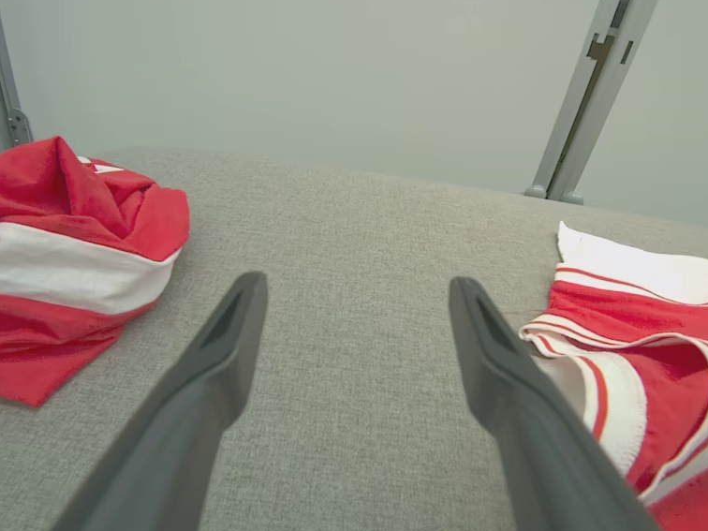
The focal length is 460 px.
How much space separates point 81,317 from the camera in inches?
8.29

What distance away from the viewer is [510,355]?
0.084 meters

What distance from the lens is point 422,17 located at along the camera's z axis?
71.1 cm

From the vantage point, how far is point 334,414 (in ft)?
0.715

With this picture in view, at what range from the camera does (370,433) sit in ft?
0.700

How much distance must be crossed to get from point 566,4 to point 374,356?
2.300 ft

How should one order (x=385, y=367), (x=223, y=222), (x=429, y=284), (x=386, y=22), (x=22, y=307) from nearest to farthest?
(x=22, y=307) < (x=385, y=367) < (x=429, y=284) < (x=223, y=222) < (x=386, y=22)

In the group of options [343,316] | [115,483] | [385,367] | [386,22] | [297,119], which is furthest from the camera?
[297,119]

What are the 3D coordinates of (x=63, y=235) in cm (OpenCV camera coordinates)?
(-13.1, -1.4, 20.0)

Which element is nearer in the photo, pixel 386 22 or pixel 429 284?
pixel 429 284

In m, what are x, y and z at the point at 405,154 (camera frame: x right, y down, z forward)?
(0.093, -0.203, 0.834)

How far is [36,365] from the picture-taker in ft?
0.675

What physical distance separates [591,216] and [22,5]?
91.3cm

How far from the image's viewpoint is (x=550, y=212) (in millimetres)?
447

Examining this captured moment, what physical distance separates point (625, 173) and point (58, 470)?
91.5 cm

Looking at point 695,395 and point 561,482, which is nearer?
point 561,482

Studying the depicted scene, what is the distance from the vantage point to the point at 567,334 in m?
0.266

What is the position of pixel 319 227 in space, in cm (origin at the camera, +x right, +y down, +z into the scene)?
(-2.6, -3.0, 35.1)

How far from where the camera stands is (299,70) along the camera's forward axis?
2.509 feet

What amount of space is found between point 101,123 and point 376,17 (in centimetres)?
53.1

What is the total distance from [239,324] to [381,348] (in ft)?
0.575

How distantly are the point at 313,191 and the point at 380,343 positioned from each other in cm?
19.0

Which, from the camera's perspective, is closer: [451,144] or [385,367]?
[385,367]
